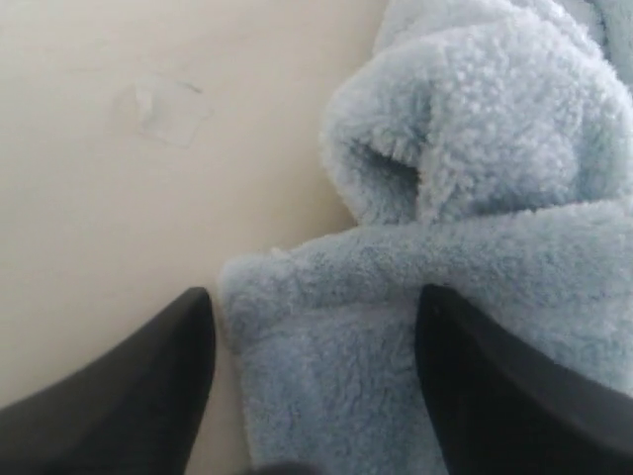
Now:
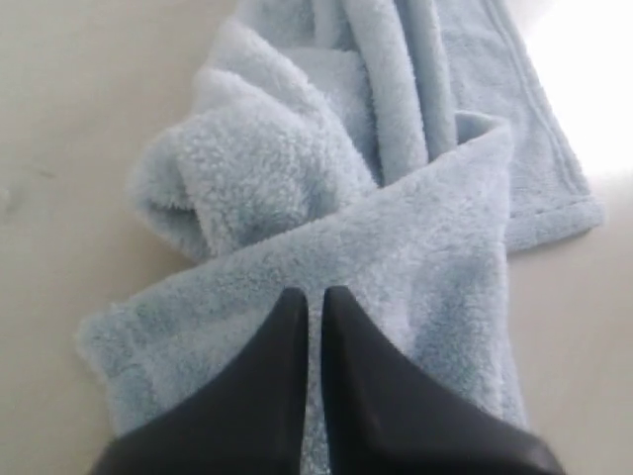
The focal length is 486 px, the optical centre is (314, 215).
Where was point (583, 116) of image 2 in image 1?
out of view
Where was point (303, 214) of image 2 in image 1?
[570, 197]
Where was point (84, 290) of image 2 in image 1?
[224, 242]
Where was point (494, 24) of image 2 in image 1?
out of view
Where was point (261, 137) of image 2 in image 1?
[551, 78]
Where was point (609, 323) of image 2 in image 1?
out of view
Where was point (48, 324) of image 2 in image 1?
[178, 277]
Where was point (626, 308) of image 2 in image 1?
out of view
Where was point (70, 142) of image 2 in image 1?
[229, 49]
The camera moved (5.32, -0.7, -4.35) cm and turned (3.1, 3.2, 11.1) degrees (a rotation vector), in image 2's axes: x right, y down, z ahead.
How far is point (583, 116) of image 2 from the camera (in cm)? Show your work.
Match in image 1: out of view, so can't triangulate
Depth by eye ≈ 31.6 cm
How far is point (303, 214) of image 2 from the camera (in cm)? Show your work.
Match in image 1: (570, 197)
Lens distortion: small
Corrected for the turn = (570, 197) rotated by (-3.1, -3.2, -11.1) degrees = (530, 178)
Parallax in x = 530 − 303 = 227 px
Pixels from centre = 530 − 314 = 216 px
Depth = (focal length × move right − pixels from centre × move ahead) ÷ parallax = (486 × 5.32 − 216 × (-4.35)) ÷ 227 = (2585.52 − (-939.6)) ÷ 227 = 3525.12 ÷ 227 = 15.5 cm
